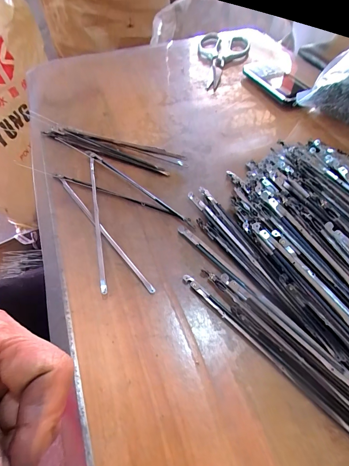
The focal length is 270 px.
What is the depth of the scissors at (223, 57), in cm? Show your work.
Opposite edges: (213, 32), (213, 91)
True size across the line of sight ~ 10.6 cm
Size in pixels = 91 - 32 = 59 px
Distance = focal length * true size / size in pixels = 270 * 10.6 / 59 = 48.5 cm
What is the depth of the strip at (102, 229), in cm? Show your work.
Opposite edges: (57, 175), (154, 294)
True size across the line of sight ~ 15.4 cm
Size in pixels = sqrt((154 - 57)**2 + (294 - 175)**2) = 154 px
Distance = focal length * true size / size in pixels = 270 * 15.4 / 154 = 27.0 cm
